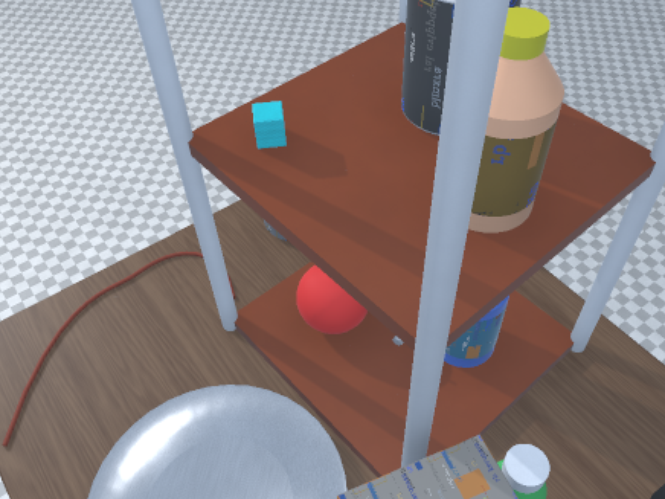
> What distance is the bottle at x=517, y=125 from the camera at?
358 mm
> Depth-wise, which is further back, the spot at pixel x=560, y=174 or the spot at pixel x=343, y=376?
The spot at pixel x=343, y=376
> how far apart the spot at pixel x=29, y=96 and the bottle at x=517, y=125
2322 mm
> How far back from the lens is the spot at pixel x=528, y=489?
437 mm
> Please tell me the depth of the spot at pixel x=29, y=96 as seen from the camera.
2326 mm
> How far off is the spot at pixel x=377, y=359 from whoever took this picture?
631 mm
